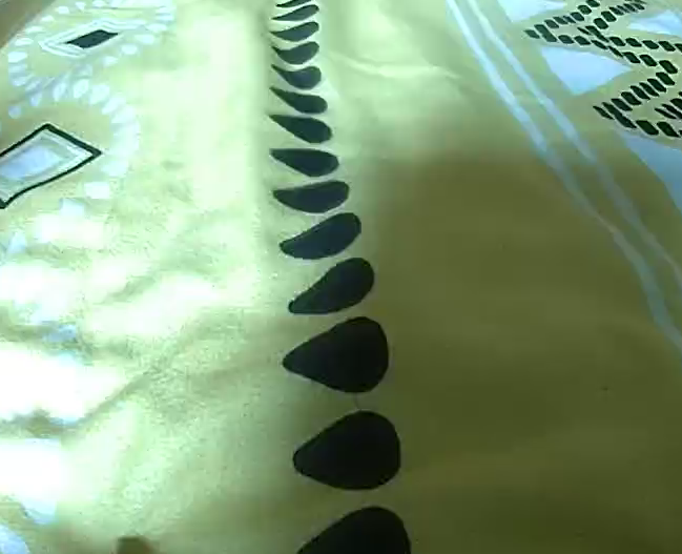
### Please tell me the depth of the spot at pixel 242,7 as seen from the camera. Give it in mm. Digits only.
262

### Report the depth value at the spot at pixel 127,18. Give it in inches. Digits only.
11

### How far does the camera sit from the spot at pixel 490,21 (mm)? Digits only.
245

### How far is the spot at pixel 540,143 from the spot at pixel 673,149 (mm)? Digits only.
41

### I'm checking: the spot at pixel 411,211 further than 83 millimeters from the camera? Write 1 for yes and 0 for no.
1

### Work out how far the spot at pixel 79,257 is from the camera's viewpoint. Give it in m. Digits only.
0.15

